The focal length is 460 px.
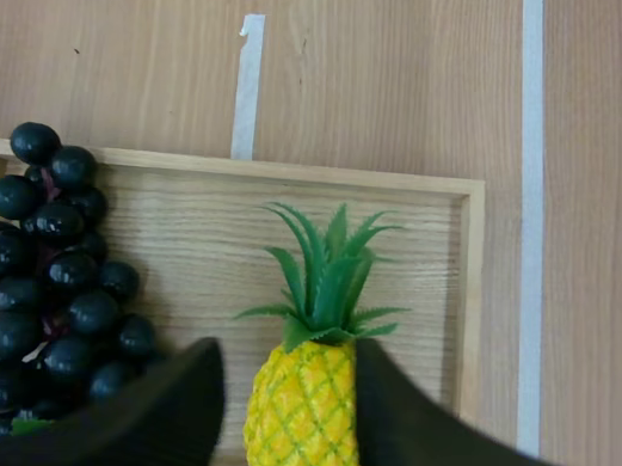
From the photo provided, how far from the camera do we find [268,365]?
201 mm

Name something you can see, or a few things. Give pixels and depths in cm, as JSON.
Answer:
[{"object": "yellow pineapple", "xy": [305, 412], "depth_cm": 18.3}]

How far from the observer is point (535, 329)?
24.5 cm

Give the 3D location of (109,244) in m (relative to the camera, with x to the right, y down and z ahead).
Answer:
(-0.106, 0.006, 0.250)

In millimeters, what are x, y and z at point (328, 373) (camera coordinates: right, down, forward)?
(7, 57, 187)

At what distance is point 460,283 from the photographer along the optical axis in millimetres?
235

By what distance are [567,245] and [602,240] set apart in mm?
20

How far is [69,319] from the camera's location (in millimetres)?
208

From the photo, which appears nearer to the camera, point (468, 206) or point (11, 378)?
point (11, 378)

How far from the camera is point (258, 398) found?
195 millimetres

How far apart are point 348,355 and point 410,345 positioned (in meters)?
0.058

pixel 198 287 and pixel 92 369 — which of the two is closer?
pixel 92 369

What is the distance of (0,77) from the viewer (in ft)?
0.893

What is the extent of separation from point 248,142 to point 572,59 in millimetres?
195

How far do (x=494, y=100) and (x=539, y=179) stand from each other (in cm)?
5.2

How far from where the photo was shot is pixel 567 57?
25.9cm

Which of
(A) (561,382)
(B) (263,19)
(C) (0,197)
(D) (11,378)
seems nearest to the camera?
(D) (11,378)

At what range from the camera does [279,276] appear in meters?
0.245
